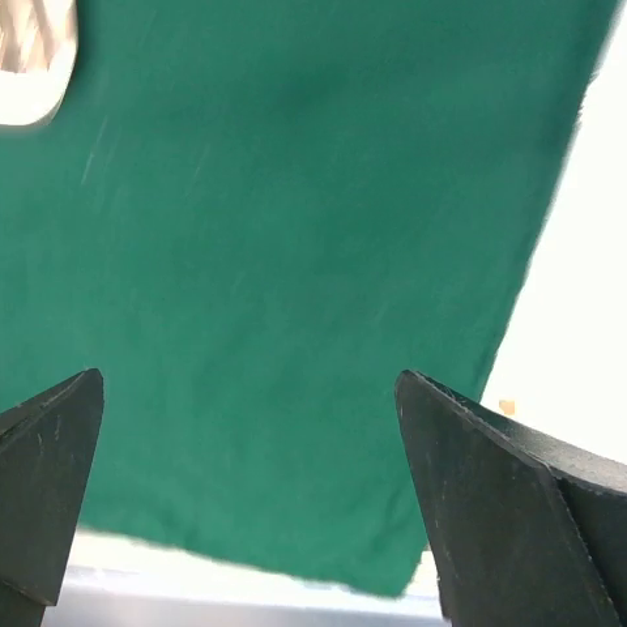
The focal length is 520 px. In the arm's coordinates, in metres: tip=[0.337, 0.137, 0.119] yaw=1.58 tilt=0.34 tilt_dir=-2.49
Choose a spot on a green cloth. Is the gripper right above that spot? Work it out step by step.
Green cloth: pixel (276, 205)
Where the gripper would land: (300, 230)
Offset right in the image ≈ -0.011 m
Offset up in the image ≈ 0.011 m
Image right, in the arm's axes = (cos(yaw), sin(yaw)) = (cos(1.58), sin(1.58)) = (-0.009, 1.000)
Image up, in the arm's axes = (-sin(yaw), cos(yaw)) = (-1.000, -0.009)
Move = offset right × image right + offset up × image up = -0.011 × (-0.009, 1.000) + 0.011 × (-1.000, -0.009) = (-0.011, -0.011) m
Target = tip + move = (0.337, 0.137) + (-0.011, -0.011) = (0.326, 0.126) m
Distance to move = √((-0.011)² + (-0.011)²) = 0.016 m
Lined up (within 0.02 m)? 0.016 < 0.02, so yes
